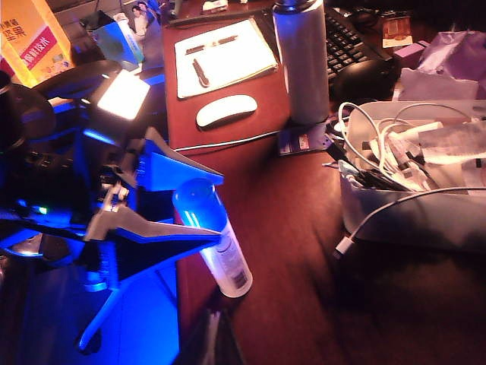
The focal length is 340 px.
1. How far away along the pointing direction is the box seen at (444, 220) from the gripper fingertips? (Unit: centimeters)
20.5cm
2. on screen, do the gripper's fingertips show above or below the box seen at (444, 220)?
below
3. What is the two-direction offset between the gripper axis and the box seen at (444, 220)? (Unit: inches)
7.6in right and 4.9in down
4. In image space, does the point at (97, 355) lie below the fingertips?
yes
